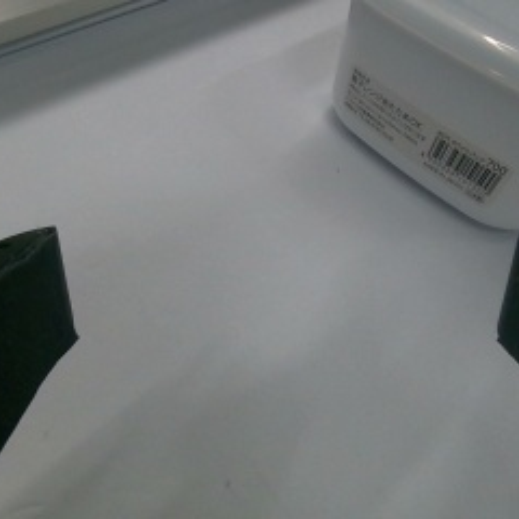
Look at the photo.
A ruler laid along the barcode label seen at (433, 145) would read about 6.7 cm.
From the lens, the barcode label seen at (433, 145) is about 16.9 cm away.
